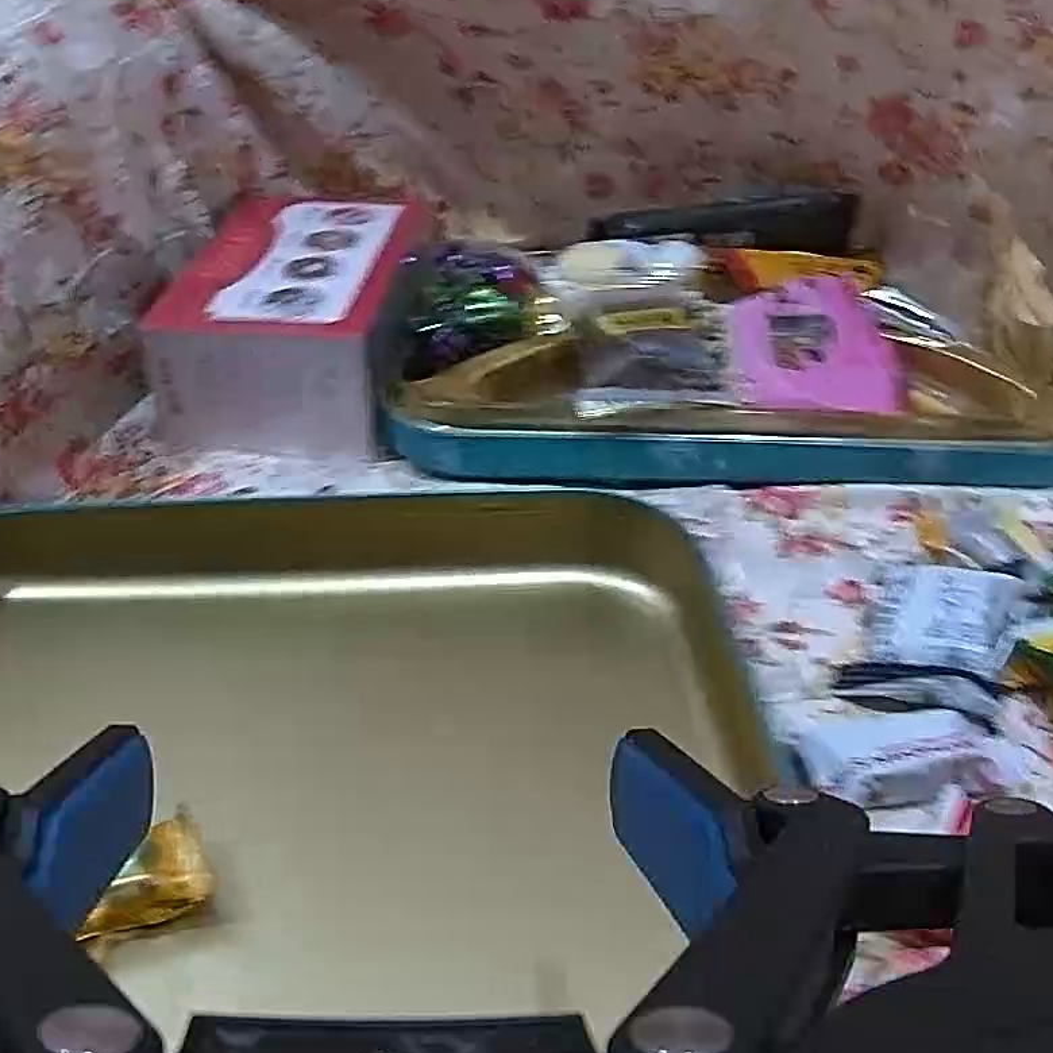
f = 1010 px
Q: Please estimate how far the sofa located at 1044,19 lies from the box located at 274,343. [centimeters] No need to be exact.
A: Approximately 39 cm
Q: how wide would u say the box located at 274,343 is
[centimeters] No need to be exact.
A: Approximately 11 cm
